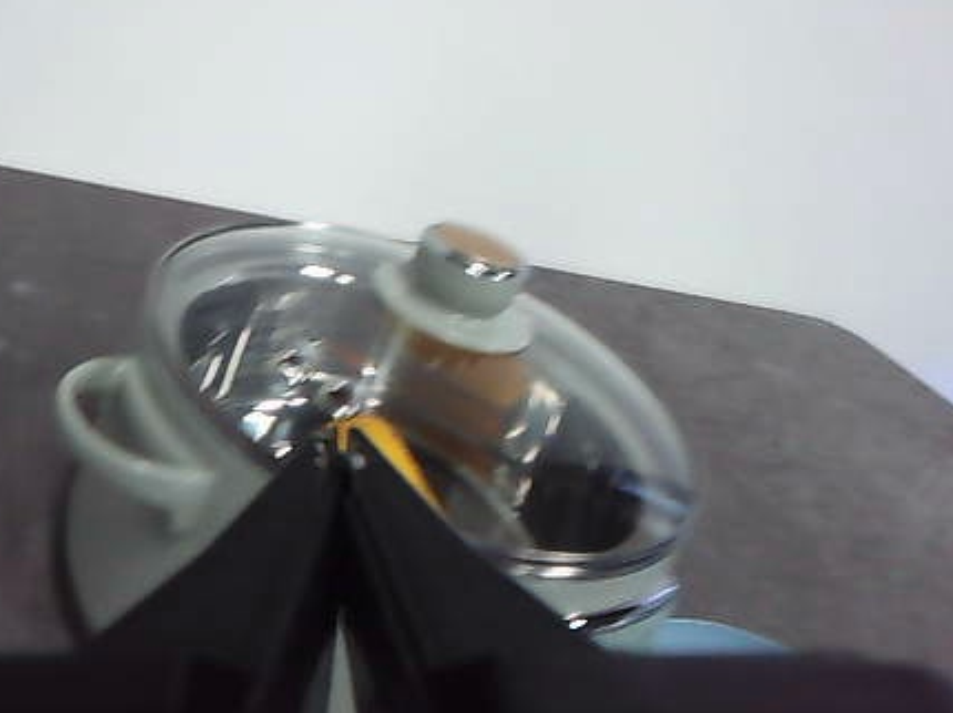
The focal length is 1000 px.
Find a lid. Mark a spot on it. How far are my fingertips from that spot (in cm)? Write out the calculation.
Where the fingertips would meet: pixel (337, 461), depth: about 13.3 cm
Lid: pixel (289, 328), depth: about 49.4 cm
Forward = object depth - fingertip depth = 49.4 - 13.3 = 36.1 cm
Right of the fingertips: about -2.4 cm
Down from the fingertips: about 0.8 cm
Total distance = sqrt(forward^2 + right^2 + down^2) = sqrt(36.1^2 + (-2.4)^2 + 0.8^2) = 36.2 cm
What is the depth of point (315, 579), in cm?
10.3
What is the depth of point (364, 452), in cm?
13.1
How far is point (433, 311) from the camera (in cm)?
39.4
